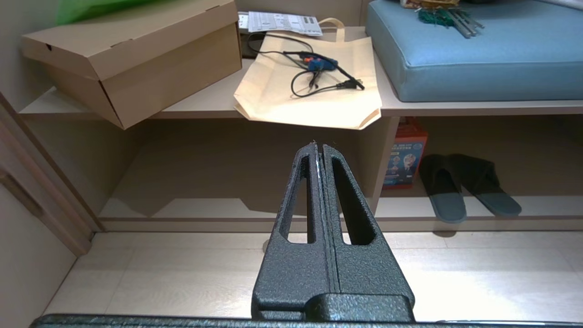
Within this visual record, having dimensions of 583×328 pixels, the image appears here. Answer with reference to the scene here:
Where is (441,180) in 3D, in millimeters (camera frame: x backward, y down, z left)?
(-891, 42, -443)

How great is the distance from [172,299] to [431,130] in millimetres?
1001

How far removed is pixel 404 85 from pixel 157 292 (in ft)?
2.540

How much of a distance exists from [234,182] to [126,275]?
0.388 metres

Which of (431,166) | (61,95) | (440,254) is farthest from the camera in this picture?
(431,166)

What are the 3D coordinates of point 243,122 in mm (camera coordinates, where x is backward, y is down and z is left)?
(-1153, -167, 188)

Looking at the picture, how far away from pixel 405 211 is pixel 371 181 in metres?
0.157

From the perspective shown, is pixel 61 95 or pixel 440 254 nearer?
pixel 61 95

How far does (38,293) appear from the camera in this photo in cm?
73.1

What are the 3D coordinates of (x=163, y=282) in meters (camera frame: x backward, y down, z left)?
(-0.789, 0.309, 0.342)

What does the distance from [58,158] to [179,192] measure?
313mm

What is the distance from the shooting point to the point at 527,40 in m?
0.605

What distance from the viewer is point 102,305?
2.463ft

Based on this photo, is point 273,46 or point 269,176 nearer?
point 273,46

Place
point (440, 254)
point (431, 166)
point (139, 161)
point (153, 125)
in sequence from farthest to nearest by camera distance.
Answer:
point (153, 125) → point (139, 161) → point (431, 166) → point (440, 254)

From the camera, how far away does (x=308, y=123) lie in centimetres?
57.2

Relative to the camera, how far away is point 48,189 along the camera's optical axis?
74.1cm

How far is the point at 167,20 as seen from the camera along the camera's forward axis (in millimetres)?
586

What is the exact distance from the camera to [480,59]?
57.2 centimetres

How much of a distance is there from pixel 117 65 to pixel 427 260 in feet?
2.805

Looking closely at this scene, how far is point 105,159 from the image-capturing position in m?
0.892

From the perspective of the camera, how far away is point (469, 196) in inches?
34.80

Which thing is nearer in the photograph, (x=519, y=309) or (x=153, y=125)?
(x=519, y=309)
